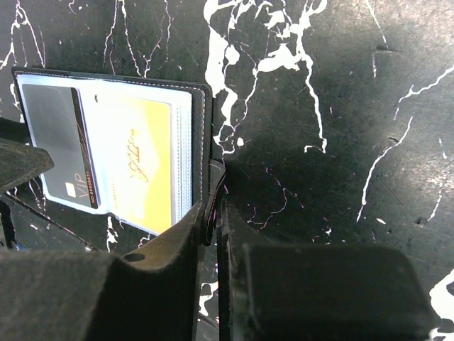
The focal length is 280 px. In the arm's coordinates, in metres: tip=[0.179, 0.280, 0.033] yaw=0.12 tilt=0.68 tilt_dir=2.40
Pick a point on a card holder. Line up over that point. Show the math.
Card holder: pixel (199, 92)
Where the gripper would land: (227, 191)
Error right in the image ≈ -0.016 m
Error up in the image ≈ 0.055 m
Image right, in the arm's axes = (cos(yaw), sin(yaw)) = (cos(0.12), sin(0.12)) = (0.993, 0.120)
Image up, in the arm's axes = (-sin(yaw), cos(yaw)) = (-0.120, 0.993)
Move = error right × image right + error up × image up = -0.016 × (0.993, 0.120) + 0.055 × (-0.120, 0.993) = (-0.022, 0.053) m
Target = tip + move = (0.179, 0.280) + (-0.022, 0.053) = (0.157, 0.333) m
Length of the move = √((-0.022)² + 0.053²) = 0.057 m
Lined up already (within 0.02 m)? 0.057 ≥ 0.02, so no
